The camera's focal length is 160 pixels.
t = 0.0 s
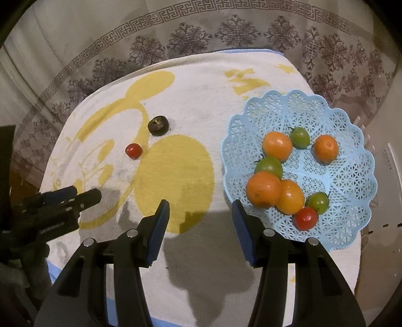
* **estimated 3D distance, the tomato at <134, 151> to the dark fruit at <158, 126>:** 6 cm
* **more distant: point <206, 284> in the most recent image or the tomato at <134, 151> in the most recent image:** the tomato at <134, 151> in the most recent image
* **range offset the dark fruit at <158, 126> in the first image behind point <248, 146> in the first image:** 6 cm
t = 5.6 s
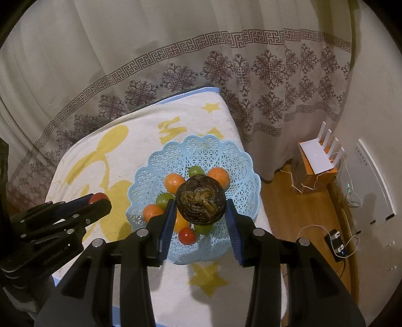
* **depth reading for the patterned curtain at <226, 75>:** 50 cm
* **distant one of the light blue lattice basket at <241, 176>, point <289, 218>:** point <289, 218>
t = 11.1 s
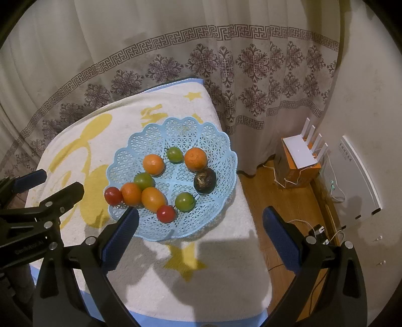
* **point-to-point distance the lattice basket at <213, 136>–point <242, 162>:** 68 cm
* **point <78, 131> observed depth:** 45 cm
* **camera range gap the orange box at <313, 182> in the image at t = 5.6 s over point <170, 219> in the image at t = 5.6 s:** 61 cm
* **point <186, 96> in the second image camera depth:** 48 cm
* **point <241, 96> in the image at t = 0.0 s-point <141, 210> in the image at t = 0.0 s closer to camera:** point <141, 210> in the image at t = 0.0 s
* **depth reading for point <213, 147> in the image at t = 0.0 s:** 23 cm
